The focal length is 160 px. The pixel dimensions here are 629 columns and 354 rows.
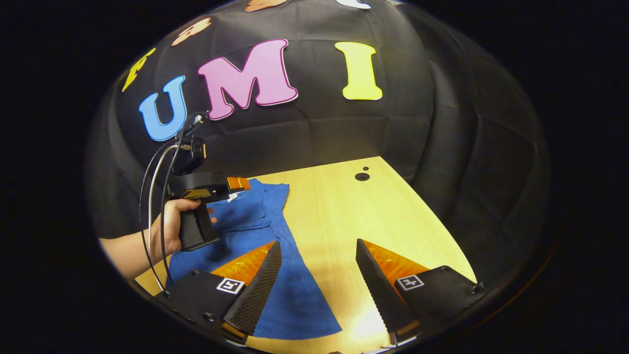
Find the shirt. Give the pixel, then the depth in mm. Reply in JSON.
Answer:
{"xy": [260, 221], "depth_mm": 413}

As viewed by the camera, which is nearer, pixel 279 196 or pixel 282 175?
pixel 279 196

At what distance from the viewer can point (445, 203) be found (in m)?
0.637

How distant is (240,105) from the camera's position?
0.466 m

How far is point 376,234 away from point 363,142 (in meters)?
0.441

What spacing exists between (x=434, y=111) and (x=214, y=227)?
1030 millimetres

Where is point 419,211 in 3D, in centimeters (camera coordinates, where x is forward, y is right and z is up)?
(37.4, 29.8, -9.9)

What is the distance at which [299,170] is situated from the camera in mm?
685

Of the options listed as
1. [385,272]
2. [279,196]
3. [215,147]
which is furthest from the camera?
[215,147]

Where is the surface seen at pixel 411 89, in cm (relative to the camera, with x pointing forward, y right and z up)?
(44.8, 39.2, 42.4)

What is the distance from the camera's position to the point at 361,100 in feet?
1.613

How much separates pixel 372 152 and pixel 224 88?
689mm

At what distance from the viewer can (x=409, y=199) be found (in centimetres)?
42.3

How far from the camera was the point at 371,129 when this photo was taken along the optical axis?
1.914 ft

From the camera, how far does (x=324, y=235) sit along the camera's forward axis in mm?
369

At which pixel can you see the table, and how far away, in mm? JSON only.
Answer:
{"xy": [344, 211], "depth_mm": 435}

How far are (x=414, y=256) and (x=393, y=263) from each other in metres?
0.265

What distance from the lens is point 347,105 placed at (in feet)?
1.671

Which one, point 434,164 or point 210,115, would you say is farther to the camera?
point 434,164
